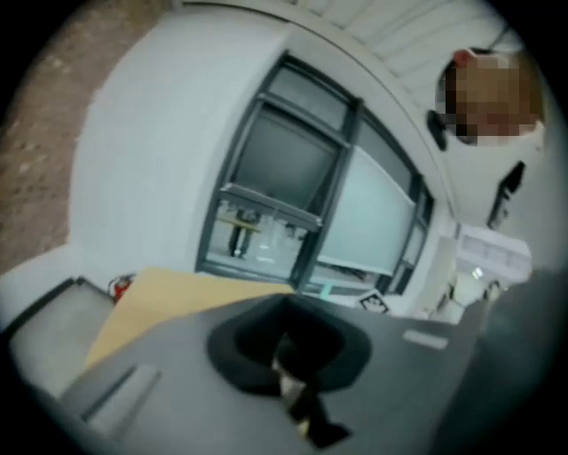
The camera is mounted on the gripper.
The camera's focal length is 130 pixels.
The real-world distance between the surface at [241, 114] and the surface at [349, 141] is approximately 0.959 m.
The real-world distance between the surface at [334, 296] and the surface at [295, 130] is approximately 1.677 m.
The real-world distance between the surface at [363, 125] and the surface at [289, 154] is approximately 1.021 m.
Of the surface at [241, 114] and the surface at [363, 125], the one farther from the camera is the surface at [363, 125].
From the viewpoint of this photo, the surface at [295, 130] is 1.000 m away.
